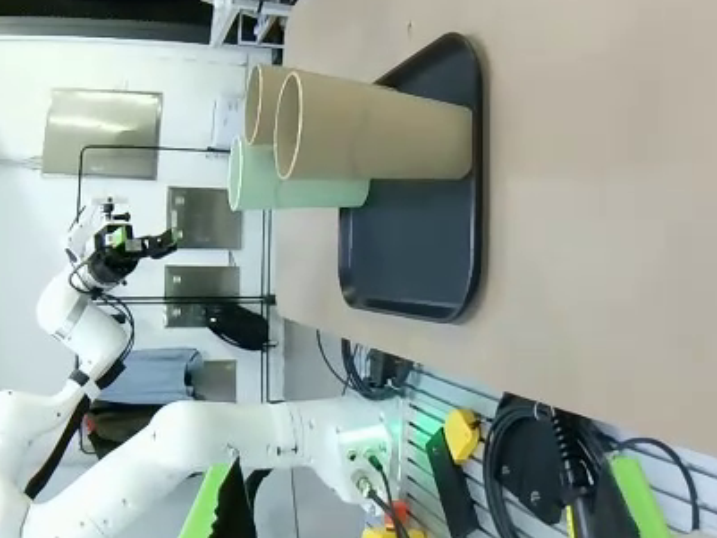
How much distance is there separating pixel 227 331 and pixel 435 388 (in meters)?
3.443

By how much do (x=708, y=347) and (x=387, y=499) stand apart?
2.527 ft

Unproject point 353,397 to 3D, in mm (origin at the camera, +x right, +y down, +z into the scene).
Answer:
(-10, 216, 1076)

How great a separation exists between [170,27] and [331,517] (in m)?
3.497

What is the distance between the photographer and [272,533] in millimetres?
4379

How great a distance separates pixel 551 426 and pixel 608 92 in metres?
0.380

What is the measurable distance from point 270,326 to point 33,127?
217.5cm

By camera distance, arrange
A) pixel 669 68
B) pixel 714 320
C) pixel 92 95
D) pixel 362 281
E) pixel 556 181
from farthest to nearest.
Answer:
pixel 92 95
pixel 362 281
pixel 556 181
pixel 669 68
pixel 714 320

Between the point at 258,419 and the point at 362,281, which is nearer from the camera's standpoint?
the point at 362,281

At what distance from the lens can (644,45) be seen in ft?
1.164

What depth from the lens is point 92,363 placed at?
3.609 ft

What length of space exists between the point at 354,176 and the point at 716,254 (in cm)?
29.1

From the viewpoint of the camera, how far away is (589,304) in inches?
15.92

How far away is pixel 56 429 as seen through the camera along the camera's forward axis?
3.350ft

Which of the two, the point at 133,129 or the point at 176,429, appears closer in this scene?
the point at 176,429

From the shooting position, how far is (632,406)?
362 mm

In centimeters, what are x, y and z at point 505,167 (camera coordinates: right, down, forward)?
(11.5, -8.1, 50.0)

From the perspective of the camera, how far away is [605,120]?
0.391 metres

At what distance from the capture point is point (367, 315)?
77.5 centimetres

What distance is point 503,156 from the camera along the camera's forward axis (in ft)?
1.654

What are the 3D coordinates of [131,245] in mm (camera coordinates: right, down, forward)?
(-373, -40, 1023)

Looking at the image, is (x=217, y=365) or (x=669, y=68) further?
(x=217, y=365)

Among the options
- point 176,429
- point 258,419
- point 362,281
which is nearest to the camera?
point 362,281
